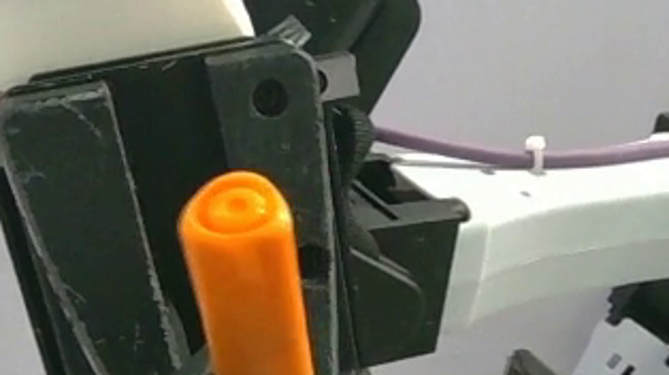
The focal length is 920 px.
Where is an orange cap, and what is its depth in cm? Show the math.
Position in the image: (235, 226)
Endpoints: (194, 293), (300, 278)
Span in pixels = √((300 − 194)² + (293 − 278)²) = 107 px
Actual span ≈ 1.2 cm
Distance from the camera = focal length × actual span / span in pixels = 920 × 1.2 / 107 = 10.3 cm
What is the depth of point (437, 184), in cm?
35.0
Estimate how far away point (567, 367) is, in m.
0.84
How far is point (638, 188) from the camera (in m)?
0.38
